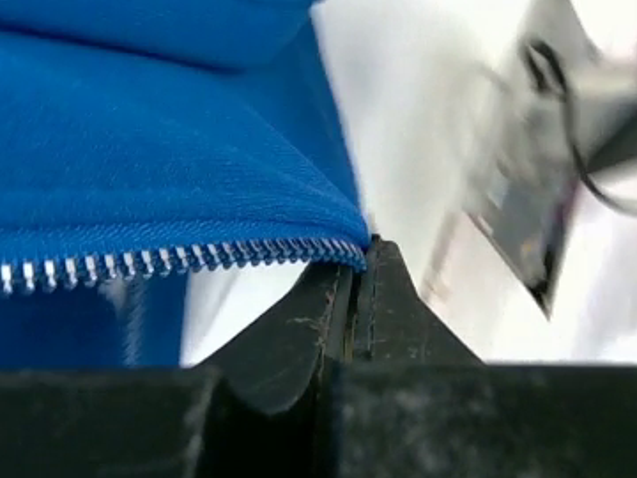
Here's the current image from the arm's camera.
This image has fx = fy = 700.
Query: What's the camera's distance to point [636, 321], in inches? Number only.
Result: 22.7
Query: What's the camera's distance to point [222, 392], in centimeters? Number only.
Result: 4.2
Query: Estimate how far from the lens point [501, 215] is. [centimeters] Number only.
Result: 39.7
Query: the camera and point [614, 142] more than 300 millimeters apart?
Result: Nope
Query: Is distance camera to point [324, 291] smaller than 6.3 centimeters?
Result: Nope
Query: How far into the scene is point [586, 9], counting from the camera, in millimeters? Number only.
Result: 493
